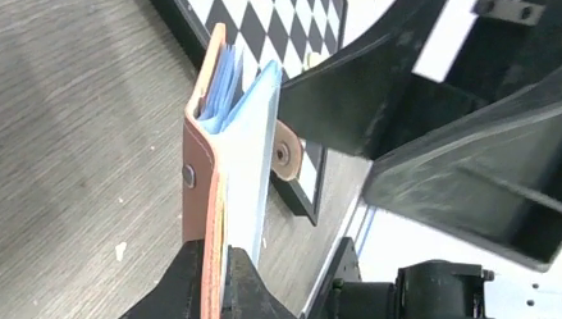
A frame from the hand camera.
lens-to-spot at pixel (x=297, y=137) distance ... 10.3 in.
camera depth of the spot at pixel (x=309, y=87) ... 10.0 in.
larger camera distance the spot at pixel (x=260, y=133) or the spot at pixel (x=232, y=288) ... The spot at pixel (x=260, y=133).
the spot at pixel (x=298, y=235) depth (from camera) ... 20.9 in.
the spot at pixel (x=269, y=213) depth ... 18.5 in.
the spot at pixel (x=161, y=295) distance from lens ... 3.9 in.
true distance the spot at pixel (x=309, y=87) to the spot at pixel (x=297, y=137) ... 1.0 in.
